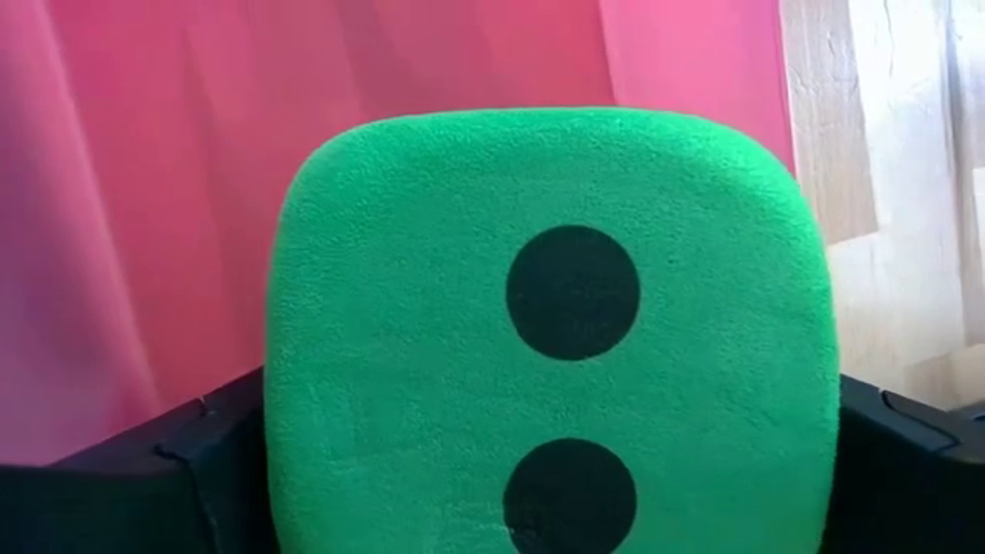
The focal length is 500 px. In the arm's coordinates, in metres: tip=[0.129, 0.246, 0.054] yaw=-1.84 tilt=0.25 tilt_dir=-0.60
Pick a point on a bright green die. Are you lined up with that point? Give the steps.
Bright green die: pixel (554, 330)
Going straight down, the gripper lands at: (538, 360)
Error right in the picture: about -0.006 m (as if seen from straight overhead; perspective puts the point's pixel right of the landing spot)
Error up in the picture: about 0.018 m
Picture right, in the arm's axes = (cos(yaw), sin(yaw)) = (cos(-1.84), sin(-1.84)) = (-0.266, -0.964)
Picture up, in the arm's axes = (-sin(yaw), cos(yaw)) = (0.964, -0.266)
Move = error right * picture right + error up * picture up = -0.006 * (-0.266, -0.964) + 0.018 * (0.964, -0.266) = (0.019, 0.001) m
Target = tip + move = (0.129, 0.246) + (0.019, 0.001) = (0.148, 0.247) m
Distance to move = sqrt(0.019^2 + 0.001^2) = 0.019 m
Lined up (within 0.02 m)? 0.019 < 0.02, so yes
